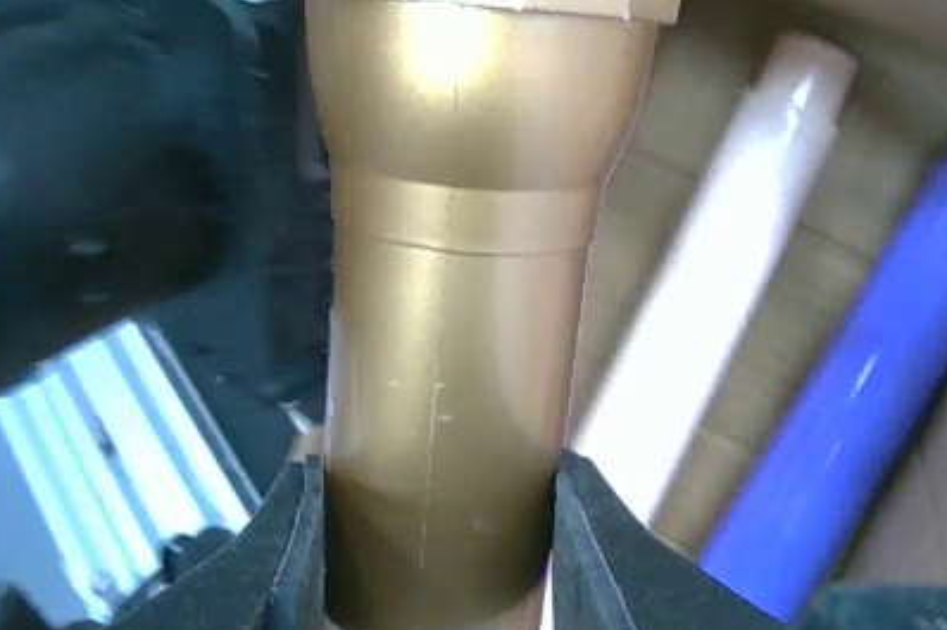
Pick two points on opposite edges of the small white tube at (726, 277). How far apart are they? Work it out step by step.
Physical size ≈ 3.3 cm
Endpoints: (668, 248), (762, 295)
Apparent size = √((762 - 668)² + (295 - 248)²) = 105 px
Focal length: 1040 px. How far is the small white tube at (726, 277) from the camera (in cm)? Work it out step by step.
Distance from the camera = focal length × physical size / apparent size = 1040 × 3.3 / 105 = 32.7 cm
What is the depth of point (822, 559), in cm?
30.2
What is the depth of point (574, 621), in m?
0.095
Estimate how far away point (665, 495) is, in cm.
34.4
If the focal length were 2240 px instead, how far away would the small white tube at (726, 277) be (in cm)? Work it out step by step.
Distance from the camera = focal length × physical size / apparent size = 2240 × 3.3 / 105 = 70.4 cm
